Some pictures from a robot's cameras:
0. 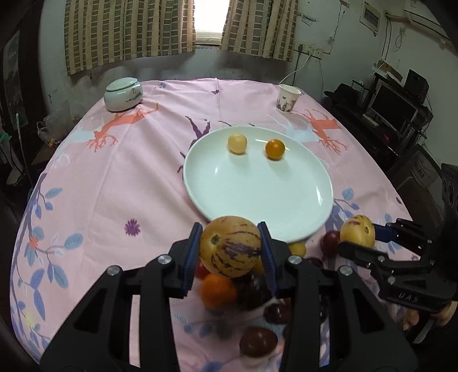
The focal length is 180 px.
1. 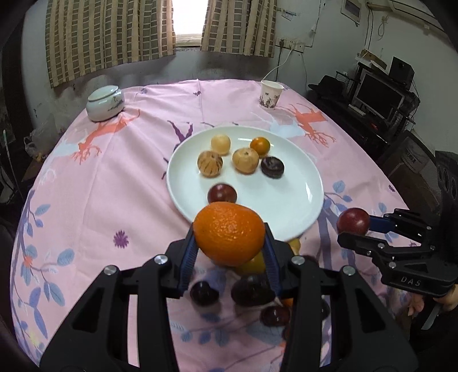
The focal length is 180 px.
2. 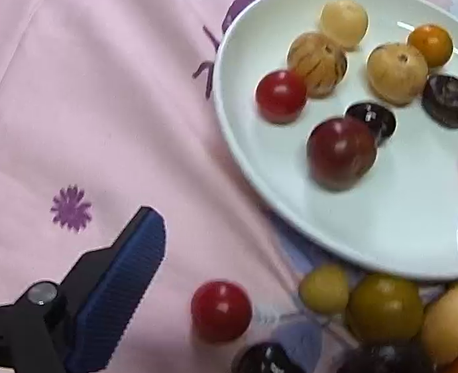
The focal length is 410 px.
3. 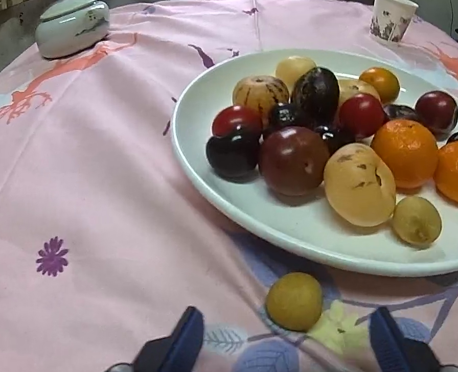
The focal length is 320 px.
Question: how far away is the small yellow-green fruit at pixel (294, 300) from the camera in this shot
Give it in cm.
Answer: 12.2 cm

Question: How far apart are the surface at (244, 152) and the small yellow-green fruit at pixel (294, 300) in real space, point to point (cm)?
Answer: 8.9 cm

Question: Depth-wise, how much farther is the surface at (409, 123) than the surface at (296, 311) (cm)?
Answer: 5.4 cm

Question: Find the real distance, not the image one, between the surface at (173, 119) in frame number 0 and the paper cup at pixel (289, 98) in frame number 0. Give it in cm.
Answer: 33.5 cm

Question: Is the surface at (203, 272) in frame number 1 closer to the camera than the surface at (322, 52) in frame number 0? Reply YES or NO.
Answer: YES

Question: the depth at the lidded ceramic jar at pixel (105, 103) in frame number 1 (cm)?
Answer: 38.6 cm

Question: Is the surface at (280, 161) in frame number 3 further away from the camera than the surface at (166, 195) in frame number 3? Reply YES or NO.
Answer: NO

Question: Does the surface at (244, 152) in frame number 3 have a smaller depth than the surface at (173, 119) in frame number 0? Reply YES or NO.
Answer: YES

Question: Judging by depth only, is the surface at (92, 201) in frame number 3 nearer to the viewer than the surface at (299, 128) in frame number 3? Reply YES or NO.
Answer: NO

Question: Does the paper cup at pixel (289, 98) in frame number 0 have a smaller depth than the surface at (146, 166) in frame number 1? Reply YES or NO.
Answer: NO

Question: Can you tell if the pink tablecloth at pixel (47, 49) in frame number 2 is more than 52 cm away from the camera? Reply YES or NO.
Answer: NO

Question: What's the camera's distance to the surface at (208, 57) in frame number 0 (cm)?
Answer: 92.8 cm

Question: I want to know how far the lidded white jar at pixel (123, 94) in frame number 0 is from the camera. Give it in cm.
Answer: 41.0 cm

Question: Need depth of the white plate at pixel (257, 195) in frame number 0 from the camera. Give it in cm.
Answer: 28.0 cm

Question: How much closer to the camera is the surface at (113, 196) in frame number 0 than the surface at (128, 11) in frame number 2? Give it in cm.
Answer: 5.9 cm

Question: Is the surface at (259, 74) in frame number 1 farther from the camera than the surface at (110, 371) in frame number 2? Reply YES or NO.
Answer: YES

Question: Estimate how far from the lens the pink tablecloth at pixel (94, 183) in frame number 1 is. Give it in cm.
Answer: 26.0 cm

